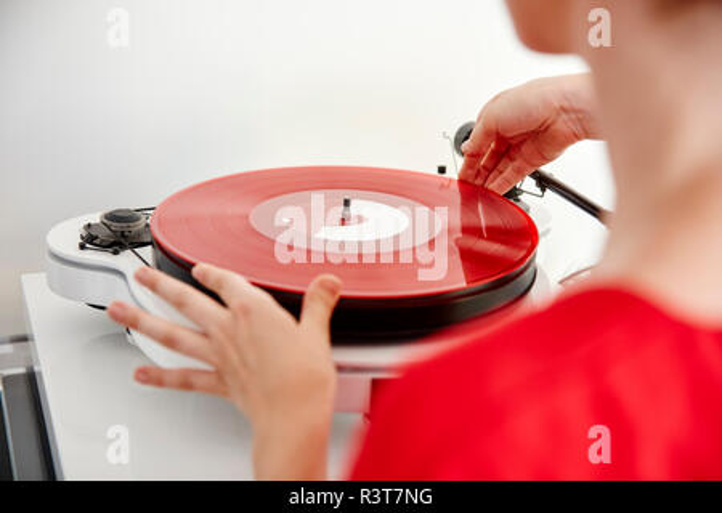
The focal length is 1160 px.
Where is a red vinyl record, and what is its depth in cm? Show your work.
Pixel: (353, 234)
Opposite edges: (151, 218), (533, 247)
Apparent size = sqrt((533 - 151)^2 + (247 - 218)^2) = 383 px
Actual size ≈ 30.0 cm
Distance from the camera = focal length * actual size / apparent size = 1160 * 30.0 / 383 = 90.9 cm
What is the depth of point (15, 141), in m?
1.075
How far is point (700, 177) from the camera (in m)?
0.577
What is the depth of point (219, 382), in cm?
75.3
